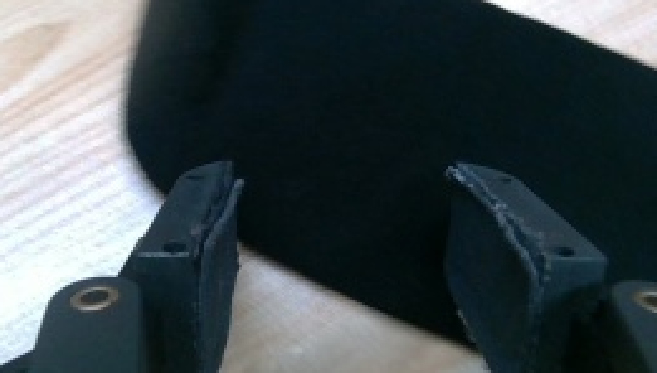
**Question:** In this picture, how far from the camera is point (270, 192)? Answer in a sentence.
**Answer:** It's about 9.6 cm away.

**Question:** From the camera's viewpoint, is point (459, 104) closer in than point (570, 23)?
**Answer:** yes

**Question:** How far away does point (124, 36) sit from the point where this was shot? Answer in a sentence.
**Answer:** It's 12.5 cm away.

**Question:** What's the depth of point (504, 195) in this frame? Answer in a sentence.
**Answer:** I'd say 8.4 cm.

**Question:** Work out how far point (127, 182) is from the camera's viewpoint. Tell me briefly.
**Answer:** Around 11.1 cm.

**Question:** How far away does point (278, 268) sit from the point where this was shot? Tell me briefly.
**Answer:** 9.8 cm or so.

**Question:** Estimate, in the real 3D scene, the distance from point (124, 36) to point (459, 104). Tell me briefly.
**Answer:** About 7.8 cm, straight-line.

